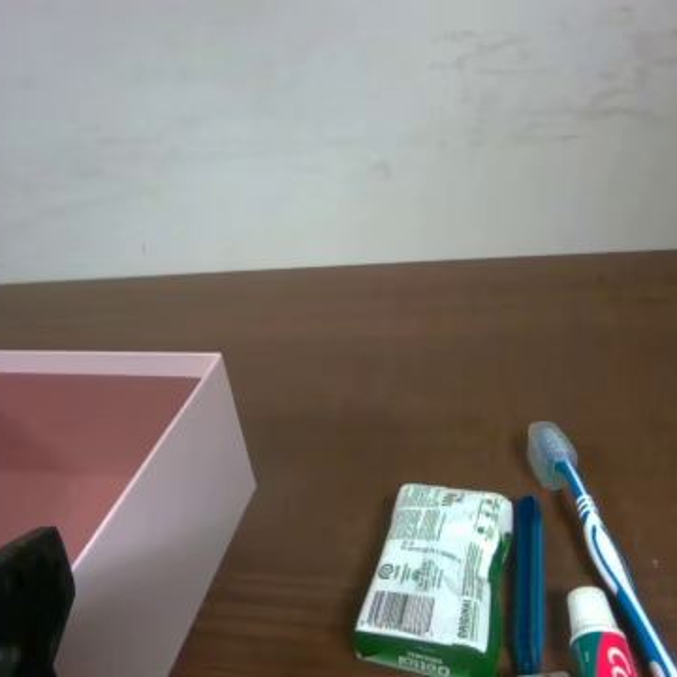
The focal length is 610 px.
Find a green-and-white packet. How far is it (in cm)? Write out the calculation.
Pixel: (435, 576)
Edge pixels: (374, 573), (503, 589)
Apparent size = sqrt((503 - 374)^2 + (589 - 573)^2) = 130 px
Physical size: about 5.4 cm
Distance from the camera = focal length * physical size / apparent size = 610 * 5.4 / 130 = 25.3 cm
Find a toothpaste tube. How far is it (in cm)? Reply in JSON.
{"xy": [604, 638], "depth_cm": 22.9}
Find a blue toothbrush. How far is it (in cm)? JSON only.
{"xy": [591, 536], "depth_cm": 28.3}
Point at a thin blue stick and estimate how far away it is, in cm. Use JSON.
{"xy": [525, 583], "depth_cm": 26.8}
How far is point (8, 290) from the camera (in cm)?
68.7
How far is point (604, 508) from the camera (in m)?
0.316
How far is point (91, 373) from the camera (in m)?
0.337
